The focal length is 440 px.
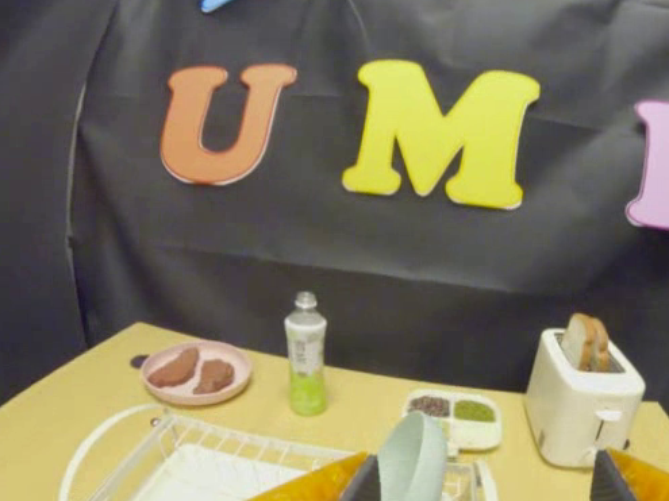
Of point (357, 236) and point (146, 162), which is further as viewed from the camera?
point (146, 162)

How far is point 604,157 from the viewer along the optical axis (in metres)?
0.718

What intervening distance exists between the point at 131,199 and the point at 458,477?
973 mm

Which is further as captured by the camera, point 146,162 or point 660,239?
point 146,162

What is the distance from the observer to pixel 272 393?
2.482ft

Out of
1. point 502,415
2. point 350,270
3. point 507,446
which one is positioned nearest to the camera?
point 507,446

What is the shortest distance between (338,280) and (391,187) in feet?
0.786

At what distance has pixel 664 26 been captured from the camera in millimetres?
624

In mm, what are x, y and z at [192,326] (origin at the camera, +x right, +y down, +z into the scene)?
(-359, 193, 1011)

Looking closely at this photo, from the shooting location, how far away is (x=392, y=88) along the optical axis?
31.99 inches

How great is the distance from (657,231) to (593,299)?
21.7 cm

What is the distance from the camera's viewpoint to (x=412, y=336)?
0.878 metres

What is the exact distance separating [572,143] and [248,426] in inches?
32.58

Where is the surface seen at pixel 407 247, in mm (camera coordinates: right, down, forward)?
(144, -6, 853)

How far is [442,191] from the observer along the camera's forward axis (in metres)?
0.819

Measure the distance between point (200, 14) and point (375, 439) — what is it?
1110 millimetres

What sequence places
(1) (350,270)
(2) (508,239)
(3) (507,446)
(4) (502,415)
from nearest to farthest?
(3) (507,446)
(4) (502,415)
(2) (508,239)
(1) (350,270)

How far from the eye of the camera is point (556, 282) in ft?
2.561

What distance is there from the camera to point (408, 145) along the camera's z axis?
823 mm

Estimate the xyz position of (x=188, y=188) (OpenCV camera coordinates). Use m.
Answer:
(-0.346, -0.162, 0.952)

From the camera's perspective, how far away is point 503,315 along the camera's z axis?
0.820 m

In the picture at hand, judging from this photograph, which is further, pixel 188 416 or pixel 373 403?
pixel 373 403

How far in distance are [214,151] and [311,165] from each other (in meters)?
0.238
